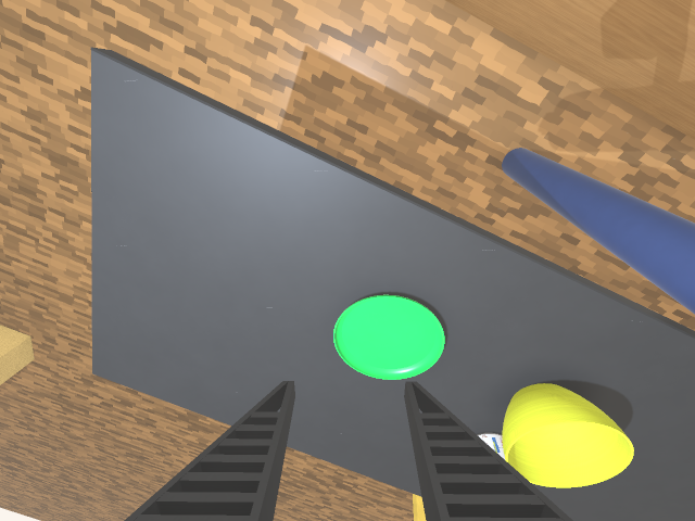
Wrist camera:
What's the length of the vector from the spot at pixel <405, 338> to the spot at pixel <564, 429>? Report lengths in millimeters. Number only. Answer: 282
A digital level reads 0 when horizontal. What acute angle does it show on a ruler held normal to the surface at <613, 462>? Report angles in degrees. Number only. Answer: 7
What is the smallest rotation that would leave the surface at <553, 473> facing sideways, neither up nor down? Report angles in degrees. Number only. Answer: 10
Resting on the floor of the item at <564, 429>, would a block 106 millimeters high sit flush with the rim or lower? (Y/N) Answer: N
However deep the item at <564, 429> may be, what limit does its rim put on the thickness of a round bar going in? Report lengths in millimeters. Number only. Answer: 139
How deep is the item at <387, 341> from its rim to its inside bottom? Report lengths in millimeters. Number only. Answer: 11
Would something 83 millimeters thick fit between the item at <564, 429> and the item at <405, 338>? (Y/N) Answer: Y
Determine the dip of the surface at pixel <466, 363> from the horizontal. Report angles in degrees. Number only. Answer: 0
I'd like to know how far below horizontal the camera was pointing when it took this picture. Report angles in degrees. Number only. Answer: 60
